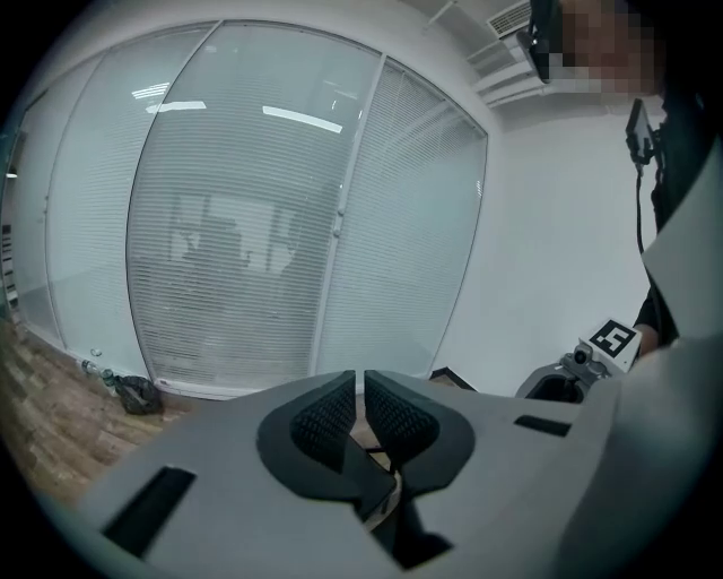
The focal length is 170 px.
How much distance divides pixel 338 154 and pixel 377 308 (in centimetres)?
90.9

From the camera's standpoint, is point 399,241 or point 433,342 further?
point 433,342

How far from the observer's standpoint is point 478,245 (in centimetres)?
127.9

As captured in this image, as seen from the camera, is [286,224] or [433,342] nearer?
[286,224]

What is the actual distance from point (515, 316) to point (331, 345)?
141.5 cm

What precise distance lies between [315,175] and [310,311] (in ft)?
2.337

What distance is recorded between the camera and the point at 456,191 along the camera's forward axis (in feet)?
3.487

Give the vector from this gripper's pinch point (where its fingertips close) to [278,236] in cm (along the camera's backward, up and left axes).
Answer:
(-65.2, 31.0, 39.9)

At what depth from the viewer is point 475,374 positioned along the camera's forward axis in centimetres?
132.9

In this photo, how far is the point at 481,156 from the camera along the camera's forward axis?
1.072 meters

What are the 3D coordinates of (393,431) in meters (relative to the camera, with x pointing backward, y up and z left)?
(-0.075, -0.076, -0.018)

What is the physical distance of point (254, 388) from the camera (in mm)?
922

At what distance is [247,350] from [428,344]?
1.353 metres

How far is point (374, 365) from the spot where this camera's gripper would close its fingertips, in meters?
1.217

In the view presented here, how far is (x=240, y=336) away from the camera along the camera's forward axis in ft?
2.663

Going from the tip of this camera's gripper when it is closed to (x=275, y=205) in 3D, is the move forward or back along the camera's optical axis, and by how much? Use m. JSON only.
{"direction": "forward", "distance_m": 0.604}

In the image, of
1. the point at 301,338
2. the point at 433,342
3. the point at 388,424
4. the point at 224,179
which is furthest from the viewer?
the point at 433,342

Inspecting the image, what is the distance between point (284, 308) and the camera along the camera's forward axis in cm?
86.8

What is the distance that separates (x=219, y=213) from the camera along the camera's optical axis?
62.4cm

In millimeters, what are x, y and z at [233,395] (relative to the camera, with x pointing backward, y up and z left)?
(-848, -681, 813)

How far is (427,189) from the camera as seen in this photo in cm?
97.1

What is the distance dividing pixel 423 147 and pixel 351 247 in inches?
32.55

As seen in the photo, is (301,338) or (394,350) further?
(394,350)

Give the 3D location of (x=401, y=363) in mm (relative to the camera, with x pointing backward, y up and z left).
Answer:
(-1316, -607, -348)

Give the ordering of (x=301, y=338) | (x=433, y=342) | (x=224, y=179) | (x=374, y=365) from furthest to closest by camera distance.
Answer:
(x=433, y=342) → (x=374, y=365) → (x=301, y=338) → (x=224, y=179)

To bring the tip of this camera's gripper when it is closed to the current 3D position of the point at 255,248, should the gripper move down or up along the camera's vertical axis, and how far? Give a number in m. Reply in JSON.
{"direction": "up", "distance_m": 0.254}

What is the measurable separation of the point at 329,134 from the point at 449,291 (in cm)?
134.0
